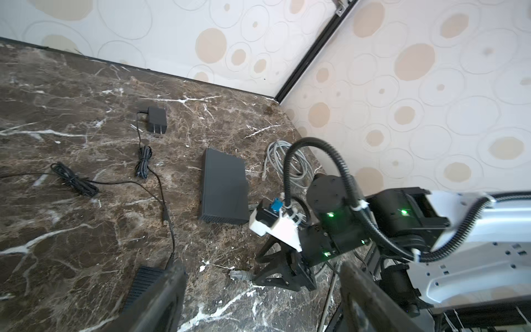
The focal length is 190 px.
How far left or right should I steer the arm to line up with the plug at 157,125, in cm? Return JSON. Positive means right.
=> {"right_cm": -21.9}
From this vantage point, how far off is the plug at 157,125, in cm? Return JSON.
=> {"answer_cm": 39.7}
